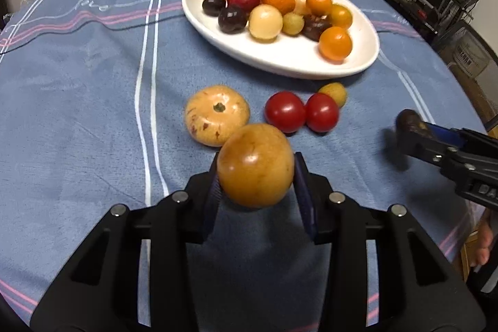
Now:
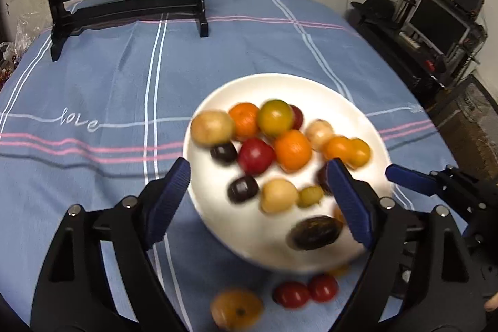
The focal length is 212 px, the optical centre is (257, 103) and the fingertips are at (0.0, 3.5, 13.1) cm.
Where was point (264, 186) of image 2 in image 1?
[250, 12]
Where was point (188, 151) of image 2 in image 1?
[185, 4]
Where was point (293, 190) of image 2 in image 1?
[277, 13]
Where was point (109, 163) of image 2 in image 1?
[115, 23]
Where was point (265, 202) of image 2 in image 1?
[252, 25]
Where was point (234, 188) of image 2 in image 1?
[223, 15]
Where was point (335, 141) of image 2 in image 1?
out of view
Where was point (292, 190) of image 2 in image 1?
[275, 13]
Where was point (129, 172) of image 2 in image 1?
[132, 25]
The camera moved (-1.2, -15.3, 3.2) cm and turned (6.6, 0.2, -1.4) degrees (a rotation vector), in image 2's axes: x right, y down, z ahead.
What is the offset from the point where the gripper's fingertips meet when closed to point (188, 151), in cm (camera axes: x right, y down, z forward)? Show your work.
Match in image 1: (185, 4)
Lens distortion: too large to triangulate
Estimated depth ≈ 19.8 cm
Right of the camera ≈ -6.8 cm
Down from the camera ≈ 4.7 cm
From the fingertips = (right, down, depth) - fingertips = (-6.8, 4.7, 19.8) - (0.0, 3.5, 13.1) = (-6.8, 1.2, 6.7) cm
Is that point where the fingertips would close? no
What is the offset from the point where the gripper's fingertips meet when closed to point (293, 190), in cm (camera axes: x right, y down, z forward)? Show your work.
Match in image 1: (277, 13)
Lens distortion: too large to triangulate
Estimated depth ≈ 18.8 cm
Right of the camera ≈ 3.4 cm
Down from the camera ≈ 8.3 cm
From the fingertips = (right, down, depth) - fingertips = (3.4, 8.3, 18.8) - (0.0, 3.5, 13.1) = (3.4, 4.8, 5.7) cm
Is that point where the fingertips would close? no
